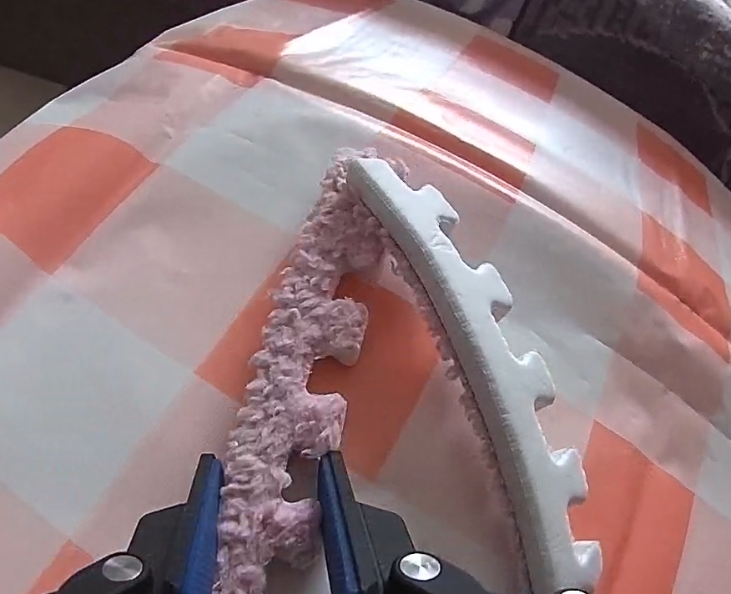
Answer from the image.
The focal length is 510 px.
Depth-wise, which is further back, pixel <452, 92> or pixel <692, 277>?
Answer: pixel <452, 92>
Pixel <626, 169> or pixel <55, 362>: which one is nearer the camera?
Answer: pixel <55, 362>
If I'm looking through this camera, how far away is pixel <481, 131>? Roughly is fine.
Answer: 21 cm
